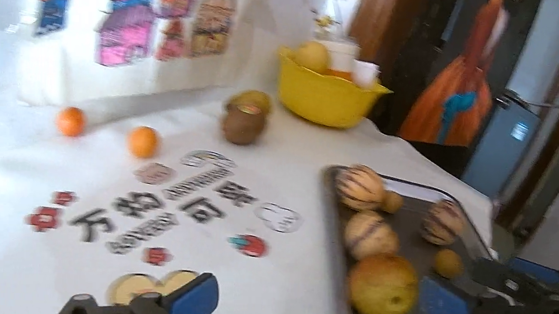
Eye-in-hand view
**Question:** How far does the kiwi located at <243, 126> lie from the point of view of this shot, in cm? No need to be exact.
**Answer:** 37cm

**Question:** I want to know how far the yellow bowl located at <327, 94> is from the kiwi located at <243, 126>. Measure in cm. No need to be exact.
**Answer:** 17cm

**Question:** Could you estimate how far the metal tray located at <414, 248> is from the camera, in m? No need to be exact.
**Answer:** 0.33m

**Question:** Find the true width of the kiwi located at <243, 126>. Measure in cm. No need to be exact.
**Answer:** 5cm

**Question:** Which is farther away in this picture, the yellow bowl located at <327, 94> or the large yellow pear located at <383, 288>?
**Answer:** the yellow bowl

